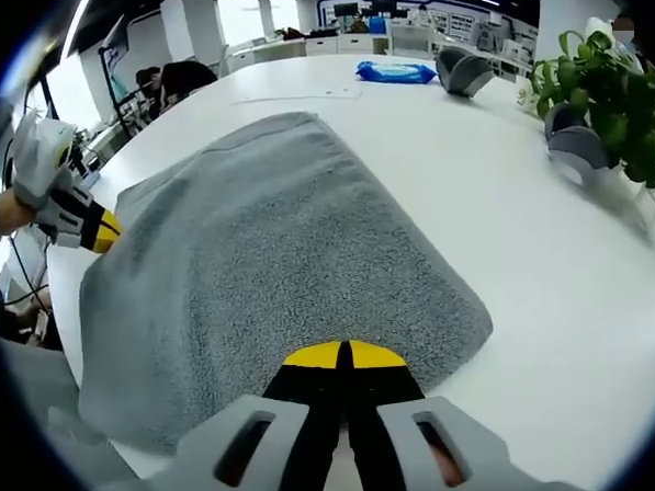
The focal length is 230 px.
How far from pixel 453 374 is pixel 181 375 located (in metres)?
0.167

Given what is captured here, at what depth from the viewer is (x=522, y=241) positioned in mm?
144

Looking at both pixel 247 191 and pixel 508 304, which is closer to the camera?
pixel 508 304

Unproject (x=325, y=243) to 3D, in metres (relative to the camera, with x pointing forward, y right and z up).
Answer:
(0.156, -0.001, 0.001)

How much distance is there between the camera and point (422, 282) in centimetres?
13.0

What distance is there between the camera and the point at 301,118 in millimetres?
283

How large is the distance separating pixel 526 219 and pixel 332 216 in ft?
0.590

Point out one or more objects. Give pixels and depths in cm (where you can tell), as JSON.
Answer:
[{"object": "packet", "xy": [392, 72], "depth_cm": 38.4}, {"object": "plant", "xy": [600, 88]}, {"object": "desk", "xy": [567, 280]}]

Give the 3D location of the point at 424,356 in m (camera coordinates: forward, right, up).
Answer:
(0.106, 0.051, -0.060)

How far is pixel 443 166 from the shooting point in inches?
8.16

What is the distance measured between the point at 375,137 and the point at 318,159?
0.274ft

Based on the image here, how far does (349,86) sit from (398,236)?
1.304ft

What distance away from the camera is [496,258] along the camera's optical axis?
0.141 metres

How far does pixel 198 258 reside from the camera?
0.166 metres

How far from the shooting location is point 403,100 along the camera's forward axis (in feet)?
1.066

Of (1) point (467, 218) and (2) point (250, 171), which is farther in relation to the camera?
(2) point (250, 171)

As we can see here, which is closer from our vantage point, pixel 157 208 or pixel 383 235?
pixel 383 235

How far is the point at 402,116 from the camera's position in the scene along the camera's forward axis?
0.282 meters
